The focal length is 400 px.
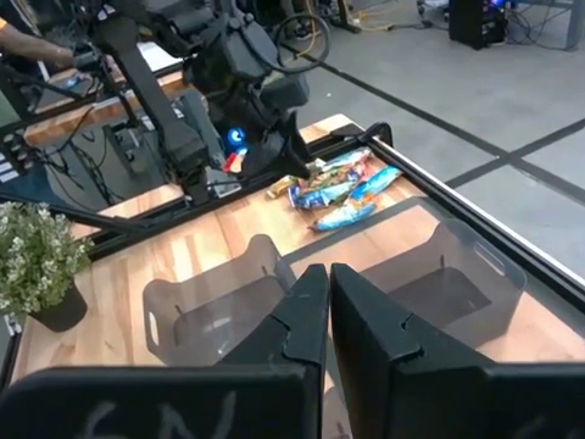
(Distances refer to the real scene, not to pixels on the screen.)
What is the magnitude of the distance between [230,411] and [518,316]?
0.531 meters

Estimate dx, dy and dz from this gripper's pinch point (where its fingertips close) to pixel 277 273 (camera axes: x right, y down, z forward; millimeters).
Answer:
(-36, 67, 518)

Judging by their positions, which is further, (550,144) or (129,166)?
(129,166)

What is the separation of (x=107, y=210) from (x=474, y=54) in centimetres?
325.8

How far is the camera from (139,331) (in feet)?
2.000

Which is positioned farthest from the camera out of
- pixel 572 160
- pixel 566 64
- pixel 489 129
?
pixel 566 64

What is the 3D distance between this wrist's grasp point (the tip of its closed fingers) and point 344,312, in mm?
22

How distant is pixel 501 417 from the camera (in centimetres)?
3.7

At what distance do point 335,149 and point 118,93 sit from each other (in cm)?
112.6

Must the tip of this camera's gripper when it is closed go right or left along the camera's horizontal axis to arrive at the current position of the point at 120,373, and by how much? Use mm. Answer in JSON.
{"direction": "left", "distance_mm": 27}

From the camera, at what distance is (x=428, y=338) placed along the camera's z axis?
0.220 feet

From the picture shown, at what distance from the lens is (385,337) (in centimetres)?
6.8

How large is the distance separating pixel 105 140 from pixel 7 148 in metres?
0.933

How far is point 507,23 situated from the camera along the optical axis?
125.88 inches

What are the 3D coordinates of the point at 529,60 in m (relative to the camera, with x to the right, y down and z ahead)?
(1.752, -1.176, 2.886)

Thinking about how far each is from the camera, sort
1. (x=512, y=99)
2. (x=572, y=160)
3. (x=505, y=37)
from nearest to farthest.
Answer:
(x=572, y=160) < (x=512, y=99) < (x=505, y=37)

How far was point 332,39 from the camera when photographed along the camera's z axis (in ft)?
14.610

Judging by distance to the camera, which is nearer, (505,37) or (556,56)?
(556,56)

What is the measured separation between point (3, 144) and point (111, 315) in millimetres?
1369

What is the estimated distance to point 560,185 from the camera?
1823 mm

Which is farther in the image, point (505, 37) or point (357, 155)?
point (505, 37)

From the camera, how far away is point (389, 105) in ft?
9.407

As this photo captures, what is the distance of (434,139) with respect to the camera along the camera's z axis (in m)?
2.378

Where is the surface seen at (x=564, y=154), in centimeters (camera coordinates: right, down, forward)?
(138.5, -33.2, 198.7)

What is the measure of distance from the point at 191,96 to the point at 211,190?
3.659 ft

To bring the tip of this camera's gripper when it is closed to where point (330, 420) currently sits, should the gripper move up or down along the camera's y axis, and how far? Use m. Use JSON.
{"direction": "down", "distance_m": 0.203}

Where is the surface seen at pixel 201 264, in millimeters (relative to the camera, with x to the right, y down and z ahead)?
(-158, 77, 696)
